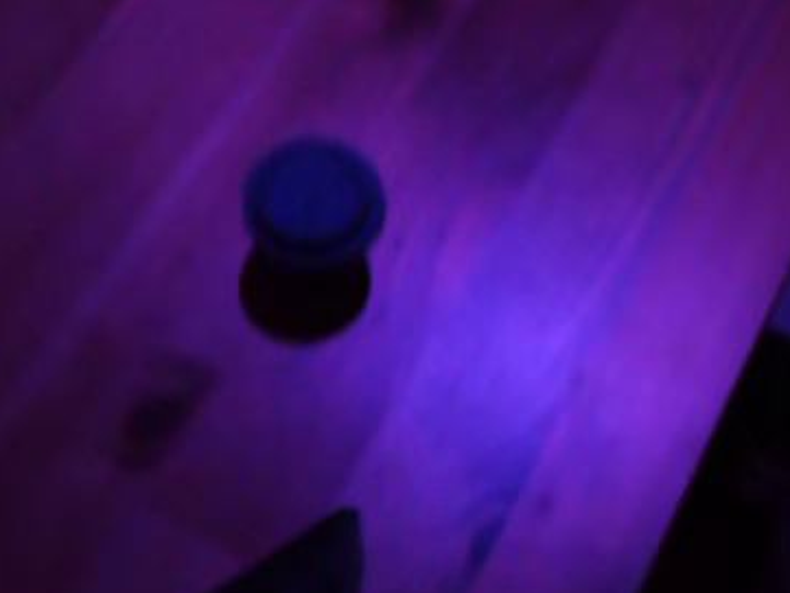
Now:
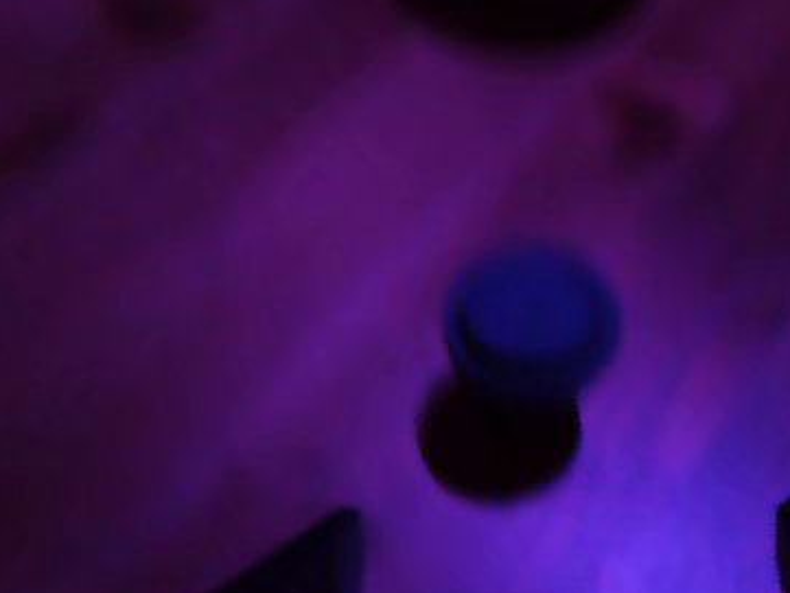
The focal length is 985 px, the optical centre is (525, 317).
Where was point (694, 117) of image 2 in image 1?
out of view
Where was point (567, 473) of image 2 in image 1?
[362, 313]
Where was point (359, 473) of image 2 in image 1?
[195, 328]
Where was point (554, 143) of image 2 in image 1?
[333, 25]
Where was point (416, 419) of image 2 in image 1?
[237, 280]
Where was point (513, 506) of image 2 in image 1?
[321, 342]
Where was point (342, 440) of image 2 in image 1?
[177, 303]
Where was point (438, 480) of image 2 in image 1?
[260, 327]
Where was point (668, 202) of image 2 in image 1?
[433, 76]
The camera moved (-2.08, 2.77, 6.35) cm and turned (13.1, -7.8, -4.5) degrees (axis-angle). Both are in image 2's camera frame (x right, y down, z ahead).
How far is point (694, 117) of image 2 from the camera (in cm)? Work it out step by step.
Same point in image 1: out of view, so can't triangulate
Depth by eye ≈ 28.6 cm
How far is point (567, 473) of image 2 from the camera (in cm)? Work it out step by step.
Same point in image 1: (362, 313)
Lens distortion: small
Without the rotation = (362, 313) rotated by (-13.1, 7.8, 4.5) degrees = (488, 533)
Shift in x = 488 - 567 = -79 px
Pixels from centre = 488 - 525 = -37 px
Depth = (focal length * move right - pixels from centre * move ahead) / shift = (985 * (-2.08) - (-37) * 6.35) / (-79) = (-2048.8 - (-234.95)) / (-79) = -1813.85 / (-79) = 23.0 cm
